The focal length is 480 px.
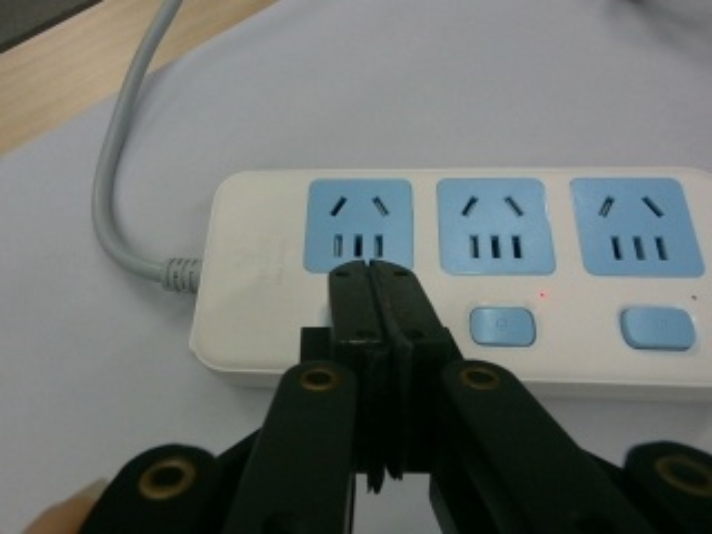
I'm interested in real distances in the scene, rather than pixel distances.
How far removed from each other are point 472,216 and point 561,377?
0.178ft

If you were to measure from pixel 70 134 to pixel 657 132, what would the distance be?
0.848 feet

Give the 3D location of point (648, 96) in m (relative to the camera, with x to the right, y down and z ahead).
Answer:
(0.125, -0.073, 0.212)

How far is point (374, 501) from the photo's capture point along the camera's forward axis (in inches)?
5.98

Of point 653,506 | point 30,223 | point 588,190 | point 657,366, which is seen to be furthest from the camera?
point 30,223

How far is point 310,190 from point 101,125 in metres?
0.125

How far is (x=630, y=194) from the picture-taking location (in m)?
0.158

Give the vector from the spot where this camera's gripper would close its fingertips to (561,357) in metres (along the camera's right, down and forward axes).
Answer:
(0.055, 0.018, 0.026)

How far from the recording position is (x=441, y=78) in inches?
8.70

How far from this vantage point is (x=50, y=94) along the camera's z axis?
0.836ft

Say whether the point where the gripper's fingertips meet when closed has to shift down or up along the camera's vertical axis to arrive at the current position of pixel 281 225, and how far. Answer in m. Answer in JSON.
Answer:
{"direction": "up", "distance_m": 0.021}

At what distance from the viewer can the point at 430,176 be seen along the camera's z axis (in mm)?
164

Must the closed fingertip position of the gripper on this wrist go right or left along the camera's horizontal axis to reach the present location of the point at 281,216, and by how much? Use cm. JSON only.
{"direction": "left", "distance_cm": 2.8}

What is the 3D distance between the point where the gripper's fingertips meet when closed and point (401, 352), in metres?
0.036

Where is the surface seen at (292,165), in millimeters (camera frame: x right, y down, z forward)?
(-27, -43, 205)

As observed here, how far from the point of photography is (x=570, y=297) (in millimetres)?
146

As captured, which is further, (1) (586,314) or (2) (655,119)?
(2) (655,119)

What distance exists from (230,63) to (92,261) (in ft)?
0.376

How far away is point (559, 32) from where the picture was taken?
230mm

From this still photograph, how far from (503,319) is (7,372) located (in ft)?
0.585

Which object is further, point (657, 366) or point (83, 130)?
point (83, 130)

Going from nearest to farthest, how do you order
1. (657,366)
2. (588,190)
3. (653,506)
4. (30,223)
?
(653,506) < (657,366) < (588,190) < (30,223)

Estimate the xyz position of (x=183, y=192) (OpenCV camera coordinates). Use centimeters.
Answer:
(-7.4, -3.2, 20.2)

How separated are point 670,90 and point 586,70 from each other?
3.5 centimetres

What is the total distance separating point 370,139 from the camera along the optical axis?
209mm

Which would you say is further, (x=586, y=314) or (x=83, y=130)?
(x=83, y=130)

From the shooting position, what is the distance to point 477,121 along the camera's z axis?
21.1cm
